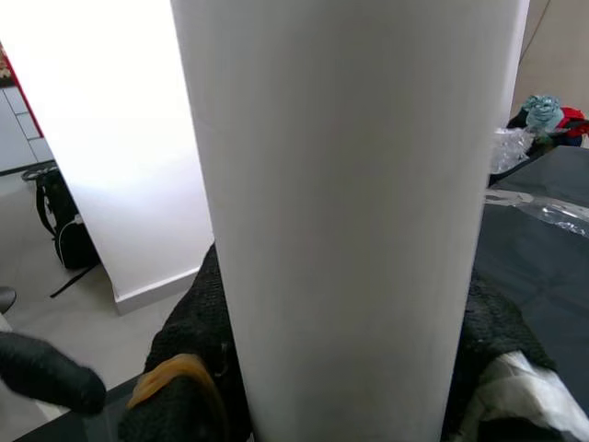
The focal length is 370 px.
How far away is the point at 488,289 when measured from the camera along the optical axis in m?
0.073

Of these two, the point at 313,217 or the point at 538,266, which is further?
the point at 538,266

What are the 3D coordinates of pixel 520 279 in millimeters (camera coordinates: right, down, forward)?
(214, 61, 354)

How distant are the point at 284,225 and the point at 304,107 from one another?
0.017 m

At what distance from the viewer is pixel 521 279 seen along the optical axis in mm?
354

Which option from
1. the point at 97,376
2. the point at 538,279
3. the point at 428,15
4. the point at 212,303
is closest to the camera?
the point at 428,15

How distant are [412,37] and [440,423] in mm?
58

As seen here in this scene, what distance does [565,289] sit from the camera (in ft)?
1.111

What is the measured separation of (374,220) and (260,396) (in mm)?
33

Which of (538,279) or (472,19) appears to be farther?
(538,279)

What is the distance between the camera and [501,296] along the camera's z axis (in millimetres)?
70

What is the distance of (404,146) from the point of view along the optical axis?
0.160ft

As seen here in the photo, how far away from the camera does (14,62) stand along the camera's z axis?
3.159ft

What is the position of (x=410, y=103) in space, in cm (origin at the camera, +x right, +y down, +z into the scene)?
(1.4, -1.4, 4.7)

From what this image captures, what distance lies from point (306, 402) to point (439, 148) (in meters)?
0.041

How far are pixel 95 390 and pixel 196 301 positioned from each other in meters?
0.160

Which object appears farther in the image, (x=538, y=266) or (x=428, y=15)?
(x=538, y=266)

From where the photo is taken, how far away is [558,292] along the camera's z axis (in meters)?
0.336

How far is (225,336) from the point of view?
60 mm

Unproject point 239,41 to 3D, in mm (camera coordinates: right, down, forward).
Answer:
(-7, -22, 47)

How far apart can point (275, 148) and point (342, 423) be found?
0.042 m

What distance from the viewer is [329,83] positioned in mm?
46

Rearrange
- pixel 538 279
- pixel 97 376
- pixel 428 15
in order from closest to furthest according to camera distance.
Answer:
pixel 428 15 < pixel 97 376 < pixel 538 279
